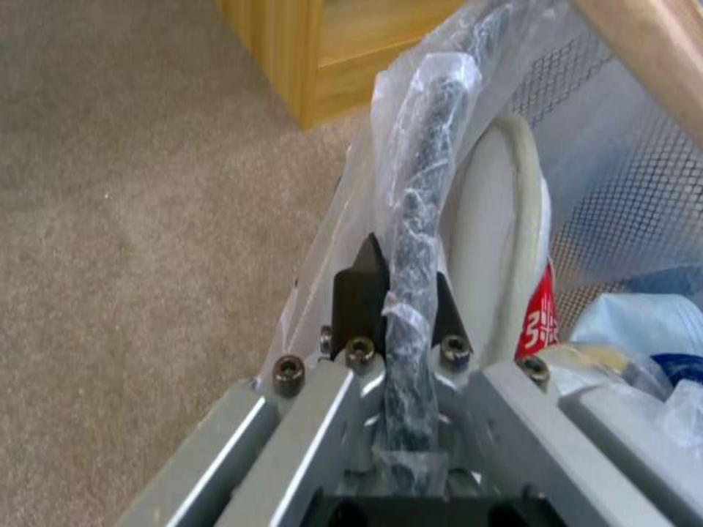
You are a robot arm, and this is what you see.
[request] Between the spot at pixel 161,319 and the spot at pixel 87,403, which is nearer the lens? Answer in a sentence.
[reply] Between the spot at pixel 161,319 and the spot at pixel 87,403, the nearer to the camera turns out to be the spot at pixel 87,403.
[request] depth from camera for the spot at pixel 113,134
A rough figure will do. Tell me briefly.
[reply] The spot at pixel 113,134 sits 53 centimeters from the camera.
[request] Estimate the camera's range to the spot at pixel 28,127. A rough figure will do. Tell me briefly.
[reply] The depth of the spot at pixel 28,127 is 51 centimeters.
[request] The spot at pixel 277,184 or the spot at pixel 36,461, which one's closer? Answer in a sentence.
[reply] Of the two, the spot at pixel 36,461 and the spot at pixel 277,184, the one nearest the camera is the spot at pixel 36,461.
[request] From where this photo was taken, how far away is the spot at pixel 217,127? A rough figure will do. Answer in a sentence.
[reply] Seen from the camera, the spot at pixel 217,127 lies at a depth of 57 centimeters.
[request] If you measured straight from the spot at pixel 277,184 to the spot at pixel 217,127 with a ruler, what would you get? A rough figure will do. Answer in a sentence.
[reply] The distance separating the spot at pixel 277,184 and the spot at pixel 217,127 is roughly 13 centimeters.
